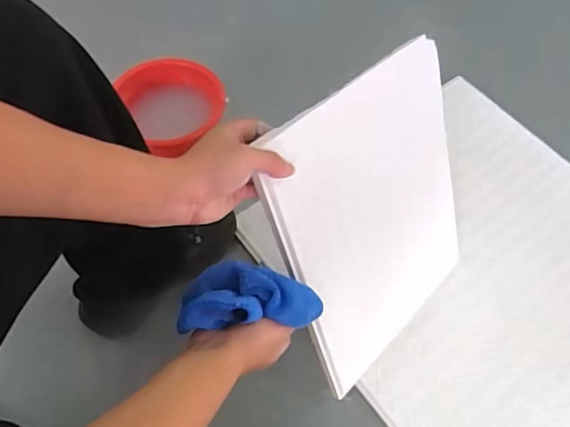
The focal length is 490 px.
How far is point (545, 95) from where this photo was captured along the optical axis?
6.964 feet

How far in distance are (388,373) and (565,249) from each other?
37.8 centimetres

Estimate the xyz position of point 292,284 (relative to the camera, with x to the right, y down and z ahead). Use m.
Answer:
(0.008, 0.072, 0.491)

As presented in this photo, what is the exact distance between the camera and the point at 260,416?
701 millimetres

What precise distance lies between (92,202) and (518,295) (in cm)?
67.2

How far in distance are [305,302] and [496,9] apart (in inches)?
71.71

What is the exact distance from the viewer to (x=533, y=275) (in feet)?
2.597

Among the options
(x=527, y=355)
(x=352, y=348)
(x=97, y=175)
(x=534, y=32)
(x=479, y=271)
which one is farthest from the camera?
(x=534, y=32)

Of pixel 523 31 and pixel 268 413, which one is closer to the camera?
pixel 268 413

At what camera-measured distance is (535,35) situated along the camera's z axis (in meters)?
1.939

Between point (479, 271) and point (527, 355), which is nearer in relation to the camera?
point (527, 355)

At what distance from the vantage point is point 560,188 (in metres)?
0.862

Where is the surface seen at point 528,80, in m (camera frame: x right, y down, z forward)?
(1.057, -0.576, 2.076)

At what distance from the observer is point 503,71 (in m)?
2.055

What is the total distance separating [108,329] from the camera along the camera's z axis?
2.452 ft

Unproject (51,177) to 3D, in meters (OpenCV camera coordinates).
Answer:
(-0.173, -0.027, 0.369)

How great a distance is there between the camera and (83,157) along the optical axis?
1.251 feet

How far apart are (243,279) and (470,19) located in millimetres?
1811

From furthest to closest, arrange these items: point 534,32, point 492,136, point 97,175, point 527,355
point 534,32
point 492,136
point 527,355
point 97,175

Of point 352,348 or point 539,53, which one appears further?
point 539,53

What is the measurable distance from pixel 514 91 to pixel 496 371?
173.8 cm

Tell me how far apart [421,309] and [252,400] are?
0.964 feet

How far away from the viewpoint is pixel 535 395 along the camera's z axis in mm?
696
